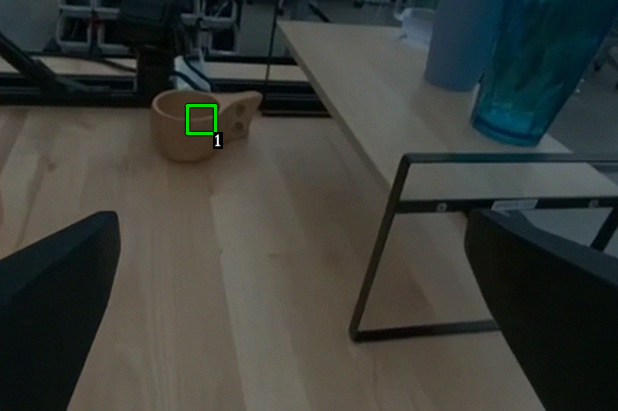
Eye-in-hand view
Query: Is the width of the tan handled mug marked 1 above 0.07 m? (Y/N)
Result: Y
